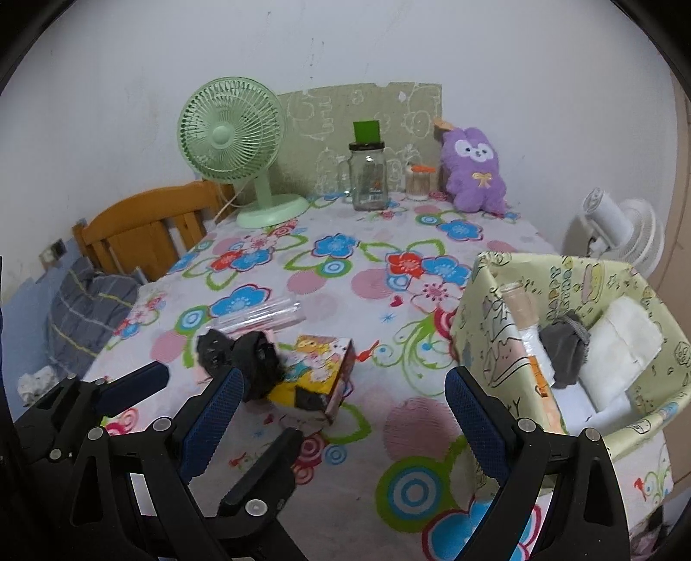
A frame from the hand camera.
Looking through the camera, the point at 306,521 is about 13 cm away.
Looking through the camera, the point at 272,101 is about 35 cm away.
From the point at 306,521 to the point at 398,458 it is 8 cm.
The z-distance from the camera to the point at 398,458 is 16 cm.
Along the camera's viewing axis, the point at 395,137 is 54 cm out.
